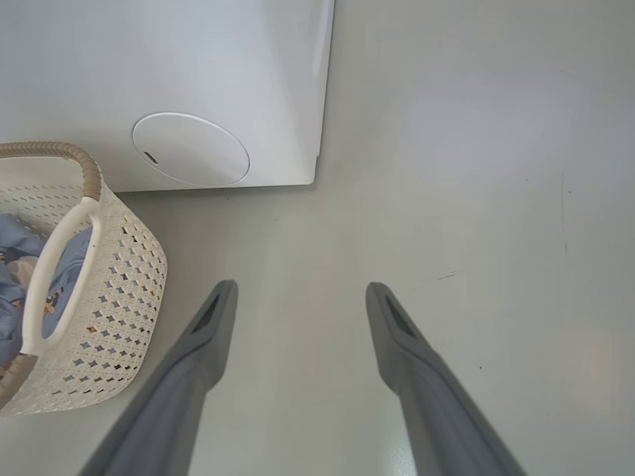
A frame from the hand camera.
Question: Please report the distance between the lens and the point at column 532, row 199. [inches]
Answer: 12.3in

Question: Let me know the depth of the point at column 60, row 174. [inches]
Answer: 10.9in

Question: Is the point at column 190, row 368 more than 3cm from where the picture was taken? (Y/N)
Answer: Y

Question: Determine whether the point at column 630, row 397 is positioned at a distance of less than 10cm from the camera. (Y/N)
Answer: N

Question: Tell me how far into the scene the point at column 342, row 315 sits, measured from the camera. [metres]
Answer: 0.292m

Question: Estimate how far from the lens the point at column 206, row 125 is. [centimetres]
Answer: 25.3cm

